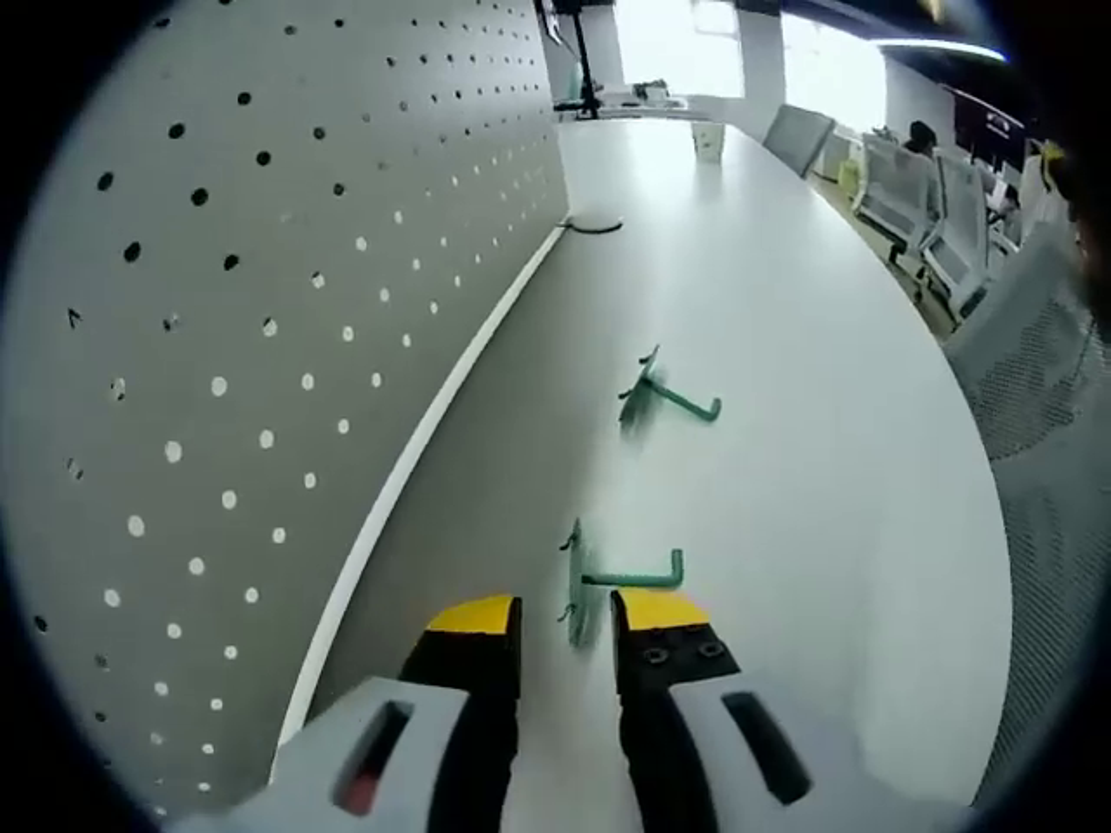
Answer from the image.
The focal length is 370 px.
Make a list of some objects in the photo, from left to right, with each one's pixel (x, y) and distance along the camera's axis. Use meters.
1. green pegboard hook: [582, 606]; 0.120 m
2. green pegboard hook: [646, 384]; 0.171 m

